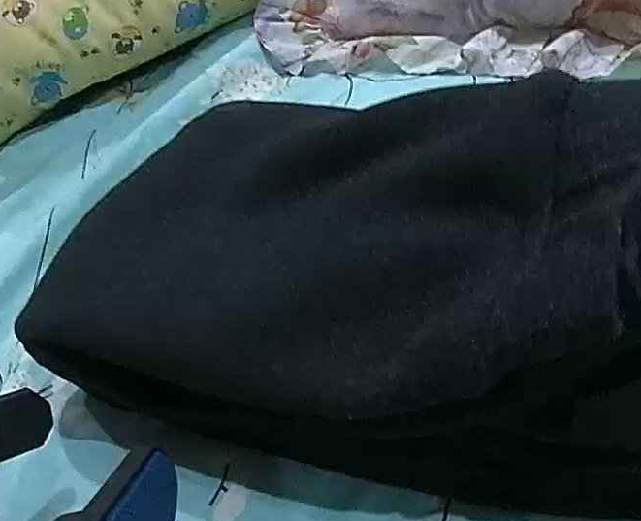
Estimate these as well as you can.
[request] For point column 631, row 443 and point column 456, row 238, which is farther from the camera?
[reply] point column 456, row 238
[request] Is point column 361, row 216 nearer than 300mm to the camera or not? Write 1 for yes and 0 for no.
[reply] 1
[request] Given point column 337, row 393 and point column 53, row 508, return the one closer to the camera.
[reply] point column 337, row 393
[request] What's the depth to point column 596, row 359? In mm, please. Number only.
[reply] 119
